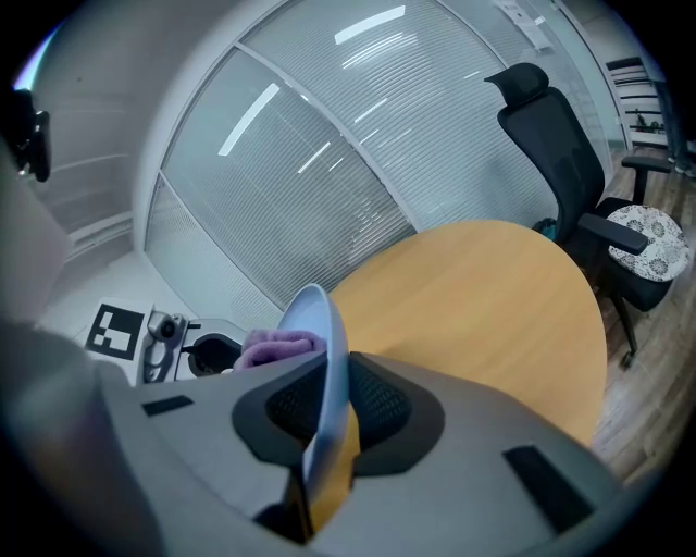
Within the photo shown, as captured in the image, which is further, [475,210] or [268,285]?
[268,285]

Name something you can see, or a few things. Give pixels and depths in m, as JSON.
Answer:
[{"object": "tabletop", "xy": [479, 293], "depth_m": 0.281}]

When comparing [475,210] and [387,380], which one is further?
[475,210]

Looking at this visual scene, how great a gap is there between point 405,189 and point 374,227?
0.254 meters

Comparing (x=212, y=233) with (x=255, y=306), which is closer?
(x=212, y=233)

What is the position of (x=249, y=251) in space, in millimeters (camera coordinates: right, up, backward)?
(-657, 147, -1016)

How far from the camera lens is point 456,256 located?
41.7 centimetres

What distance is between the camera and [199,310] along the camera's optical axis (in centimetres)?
139.9

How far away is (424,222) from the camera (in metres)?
0.812

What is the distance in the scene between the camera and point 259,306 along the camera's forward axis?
121.4 cm

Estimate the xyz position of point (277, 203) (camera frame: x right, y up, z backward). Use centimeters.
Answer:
(-39.0, 39.7, -85.6)

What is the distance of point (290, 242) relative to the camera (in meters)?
0.955

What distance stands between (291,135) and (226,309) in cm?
147.2

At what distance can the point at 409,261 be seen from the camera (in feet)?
1.927

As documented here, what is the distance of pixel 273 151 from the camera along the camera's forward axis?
720 millimetres

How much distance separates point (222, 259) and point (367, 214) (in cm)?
107.9

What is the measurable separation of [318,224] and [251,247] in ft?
1.624

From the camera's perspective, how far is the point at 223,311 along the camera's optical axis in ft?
4.344
